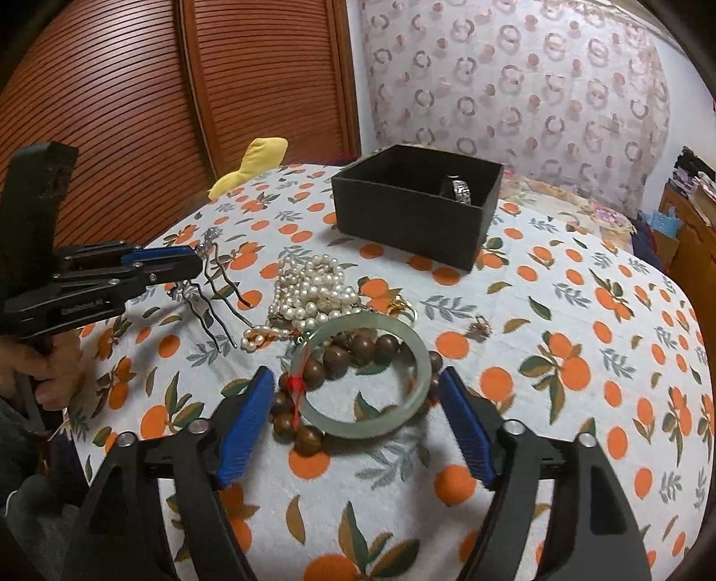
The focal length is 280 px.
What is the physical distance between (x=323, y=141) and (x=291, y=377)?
1233 mm

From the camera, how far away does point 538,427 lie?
0.375 ft

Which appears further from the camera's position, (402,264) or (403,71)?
(403,71)

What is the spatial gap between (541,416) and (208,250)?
324 millimetres

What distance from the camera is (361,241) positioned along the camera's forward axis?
0.245m

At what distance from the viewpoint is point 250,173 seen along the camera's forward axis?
0.551 metres

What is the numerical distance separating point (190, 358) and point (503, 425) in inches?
7.51

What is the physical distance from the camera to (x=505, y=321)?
167mm

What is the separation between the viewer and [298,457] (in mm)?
121

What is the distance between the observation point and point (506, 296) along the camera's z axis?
0.182 meters

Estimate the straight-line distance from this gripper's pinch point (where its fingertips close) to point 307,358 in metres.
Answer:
0.033

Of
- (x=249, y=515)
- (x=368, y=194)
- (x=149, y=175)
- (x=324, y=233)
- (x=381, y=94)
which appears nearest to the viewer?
(x=249, y=515)

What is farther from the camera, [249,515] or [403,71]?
[403,71]

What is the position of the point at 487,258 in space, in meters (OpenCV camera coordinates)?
(0.111, -0.036, 0.214)

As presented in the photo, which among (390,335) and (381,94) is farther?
(381,94)

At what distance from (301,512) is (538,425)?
130 mm

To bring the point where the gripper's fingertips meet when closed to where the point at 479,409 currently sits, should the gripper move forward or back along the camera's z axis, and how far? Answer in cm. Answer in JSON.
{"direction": "back", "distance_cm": 4.5}

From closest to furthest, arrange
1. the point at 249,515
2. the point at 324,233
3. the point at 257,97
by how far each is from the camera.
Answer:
the point at 249,515 → the point at 324,233 → the point at 257,97

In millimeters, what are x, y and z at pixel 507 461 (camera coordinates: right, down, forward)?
(43, 46, 61)

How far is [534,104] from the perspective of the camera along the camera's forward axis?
1188mm

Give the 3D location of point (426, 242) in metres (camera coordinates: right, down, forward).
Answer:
(0.055, -0.047, 0.209)

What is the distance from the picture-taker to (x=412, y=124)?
1808 mm

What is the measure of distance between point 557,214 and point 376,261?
1026mm

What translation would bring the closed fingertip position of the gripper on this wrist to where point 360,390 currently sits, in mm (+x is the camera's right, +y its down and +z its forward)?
(1, 12, 17)

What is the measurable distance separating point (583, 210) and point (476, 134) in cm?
111.7

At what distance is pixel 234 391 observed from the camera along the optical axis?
0.491 ft

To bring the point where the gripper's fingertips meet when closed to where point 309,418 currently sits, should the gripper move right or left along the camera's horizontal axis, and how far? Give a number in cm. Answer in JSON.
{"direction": "left", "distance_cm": 2.2}
